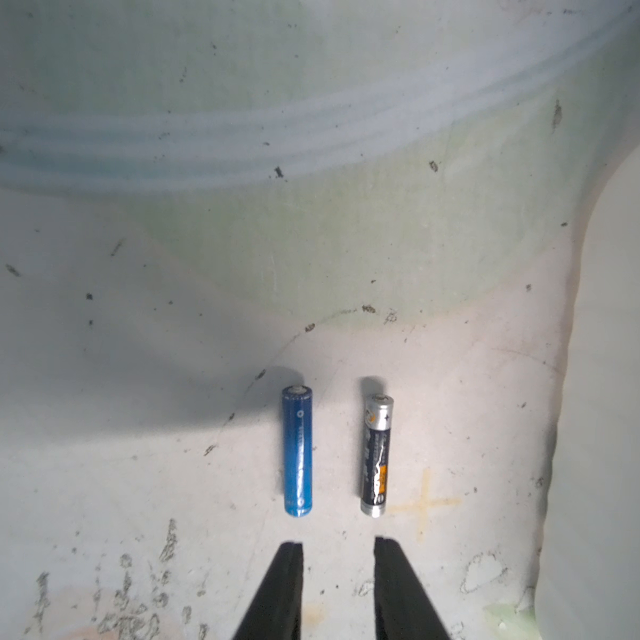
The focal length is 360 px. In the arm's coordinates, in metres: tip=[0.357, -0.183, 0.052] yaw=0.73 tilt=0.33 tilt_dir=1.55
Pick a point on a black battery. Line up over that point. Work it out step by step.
Black battery: at (377, 454)
Going straight down, the gripper lands at: (316, 458)
Error right in the picture ≈ 0.021 m
Error up in the picture ≈ 0.004 m
Picture right, in the arm's axes = (cos(yaw), sin(yaw)) = (cos(0.73), sin(0.73)) = (0.745, 0.667)
Picture up, in the arm's axes = (-sin(yaw), cos(yaw)) = (-0.667, 0.745)
Move = error right * picture right + error up * picture up = 0.021 * (0.745, 0.667) + 0.004 * (-0.667, 0.745) = (0.013, 0.017) m
New position = tip + move = (0.357, -0.183) + (0.013, 0.017) = (0.370, -0.166) m
Length of the move = sqrt(0.013^2 + 0.017^2) = 0.021 m
Lined up to begin with (within 0.02 m)? 0.021 >= 0.02, so no
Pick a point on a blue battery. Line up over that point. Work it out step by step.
Blue battery: at (297, 452)
Going straight down, the gripper lands at: (316, 458)
Error right in the picture ≈ -0.007 m
Error up in the picture ≈ 0.007 m
Picture right, in the arm's axes = (cos(yaw), sin(yaw)) = (cos(0.73), sin(0.73)) = (0.745, 0.667)
Picture up, in the arm's axes = (-sin(yaw), cos(yaw)) = (-0.667, 0.745)
Move = error right * picture right + error up * picture up = -0.007 * (0.745, 0.667) + 0.007 * (-0.667, 0.745) = (-0.010, 0.001) m
New position = tip + move = (0.357, -0.183) + (-0.010, 0.001) = (0.347, -0.182) m
Length of the move = sqrt((-0.010)^2 + 0.001^2) = 0.010 m
Lined up to begin with (within 0.02 m)? 0.010 < 0.02, so yes
